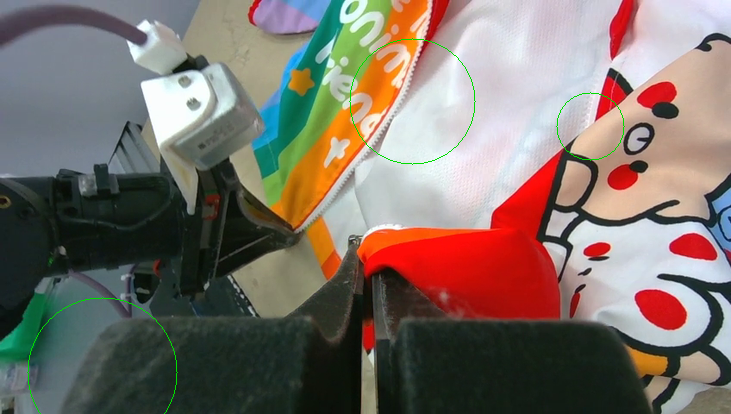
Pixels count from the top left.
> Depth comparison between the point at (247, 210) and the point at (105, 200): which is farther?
The point at (247, 210).
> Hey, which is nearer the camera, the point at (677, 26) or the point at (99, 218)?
The point at (677, 26).
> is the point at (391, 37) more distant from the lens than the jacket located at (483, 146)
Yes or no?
Yes.
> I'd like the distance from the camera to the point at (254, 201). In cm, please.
28.7 cm.
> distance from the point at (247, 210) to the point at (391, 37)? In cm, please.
17.1 cm.
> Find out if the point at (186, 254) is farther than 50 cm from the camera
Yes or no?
No.
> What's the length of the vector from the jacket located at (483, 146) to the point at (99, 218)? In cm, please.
22.1 cm.
